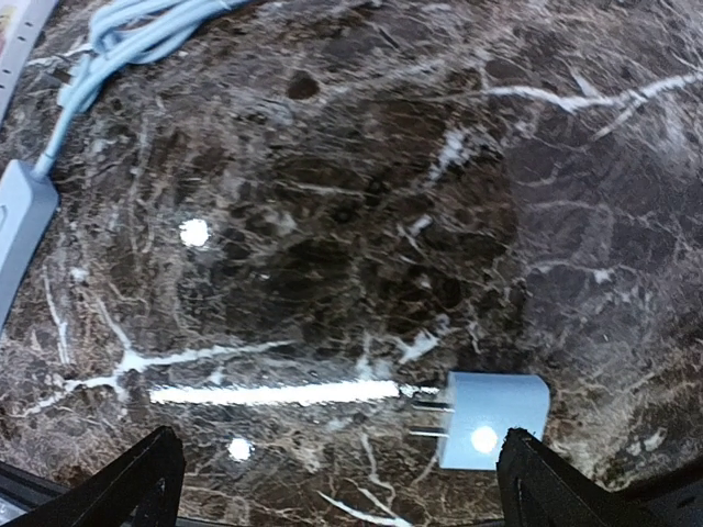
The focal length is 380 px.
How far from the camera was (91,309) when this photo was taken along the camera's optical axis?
0.20m

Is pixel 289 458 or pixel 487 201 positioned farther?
pixel 289 458

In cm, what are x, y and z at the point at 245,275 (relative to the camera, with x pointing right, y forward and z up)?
(-4.6, 17.8, -0.5)

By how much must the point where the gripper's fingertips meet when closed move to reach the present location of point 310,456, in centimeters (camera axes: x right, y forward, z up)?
(-1.6, 8.5, -4.7)

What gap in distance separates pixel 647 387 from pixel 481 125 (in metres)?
0.16

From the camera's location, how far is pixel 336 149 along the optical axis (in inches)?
6.62

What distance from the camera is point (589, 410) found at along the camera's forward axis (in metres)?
0.15

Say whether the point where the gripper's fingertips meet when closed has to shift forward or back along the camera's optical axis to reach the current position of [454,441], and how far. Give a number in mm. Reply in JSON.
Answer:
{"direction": "forward", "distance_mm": 46}

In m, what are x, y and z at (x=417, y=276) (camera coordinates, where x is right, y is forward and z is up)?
(0.034, 0.165, -0.005)

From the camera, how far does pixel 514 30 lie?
150 mm

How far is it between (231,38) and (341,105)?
7.7 cm

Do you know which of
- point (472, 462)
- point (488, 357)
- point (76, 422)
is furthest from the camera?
point (76, 422)

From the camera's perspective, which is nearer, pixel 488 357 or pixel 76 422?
pixel 488 357

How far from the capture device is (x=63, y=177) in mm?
197

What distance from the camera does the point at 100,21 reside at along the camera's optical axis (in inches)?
5.72

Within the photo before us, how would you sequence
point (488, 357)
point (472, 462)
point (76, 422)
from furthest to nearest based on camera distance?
1. point (76, 422)
2. point (488, 357)
3. point (472, 462)

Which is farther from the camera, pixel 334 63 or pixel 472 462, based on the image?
pixel 334 63

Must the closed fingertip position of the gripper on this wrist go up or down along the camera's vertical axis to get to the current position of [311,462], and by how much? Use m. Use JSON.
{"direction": "down", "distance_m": 0.052}

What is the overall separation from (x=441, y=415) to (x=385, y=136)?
0.13 meters

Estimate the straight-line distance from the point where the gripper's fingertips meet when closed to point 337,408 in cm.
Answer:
8.3

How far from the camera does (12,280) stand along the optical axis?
19.4 cm

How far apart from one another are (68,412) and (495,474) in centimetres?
28.0

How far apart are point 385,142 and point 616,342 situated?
5.94 inches

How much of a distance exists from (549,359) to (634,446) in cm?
8.6

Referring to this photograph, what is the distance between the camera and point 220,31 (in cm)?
17.5

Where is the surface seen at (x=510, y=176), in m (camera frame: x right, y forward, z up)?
(0.077, 0.156, 0.040)

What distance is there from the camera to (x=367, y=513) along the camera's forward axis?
175 millimetres
